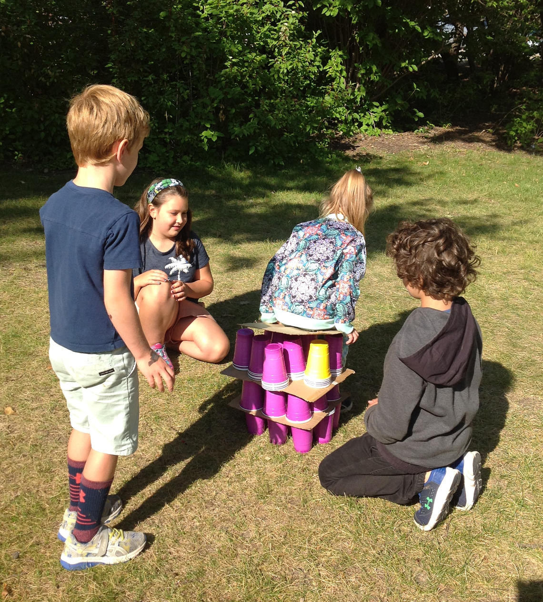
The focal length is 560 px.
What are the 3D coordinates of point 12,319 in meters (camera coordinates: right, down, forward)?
(-2.10, 0.15, 4.58)

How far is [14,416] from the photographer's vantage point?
3.43 metres

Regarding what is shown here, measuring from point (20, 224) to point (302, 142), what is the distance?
16.7 feet

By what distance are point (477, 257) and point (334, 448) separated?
1.41 meters

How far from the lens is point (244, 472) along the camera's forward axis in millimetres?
3074

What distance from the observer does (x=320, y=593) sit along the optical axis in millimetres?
2387

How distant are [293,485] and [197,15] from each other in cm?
785

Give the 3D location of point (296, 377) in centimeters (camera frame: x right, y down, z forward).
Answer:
(14, 44, 321)

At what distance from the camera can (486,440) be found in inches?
133

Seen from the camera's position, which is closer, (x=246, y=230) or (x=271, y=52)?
(x=246, y=230)

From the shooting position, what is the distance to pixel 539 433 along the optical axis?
3.45m

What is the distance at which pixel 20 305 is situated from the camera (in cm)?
480

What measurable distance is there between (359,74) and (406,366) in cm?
941

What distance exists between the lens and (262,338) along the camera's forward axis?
132 inches

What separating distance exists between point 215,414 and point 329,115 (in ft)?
25.7

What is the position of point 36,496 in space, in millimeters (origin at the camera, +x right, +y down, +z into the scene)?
(-1179, 983, 2838)

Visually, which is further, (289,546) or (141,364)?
(289,546)

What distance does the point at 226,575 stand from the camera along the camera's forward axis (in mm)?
2453

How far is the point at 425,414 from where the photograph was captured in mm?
2615

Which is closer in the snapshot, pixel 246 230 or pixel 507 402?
pixel 507 402

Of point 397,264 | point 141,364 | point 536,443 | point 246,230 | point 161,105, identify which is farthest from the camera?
point 161,105

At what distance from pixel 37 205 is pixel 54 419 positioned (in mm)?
4473

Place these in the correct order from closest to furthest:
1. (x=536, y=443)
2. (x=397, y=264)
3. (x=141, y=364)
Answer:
(x=141, y=364), (x=397, y=264), (x=536, y=443)
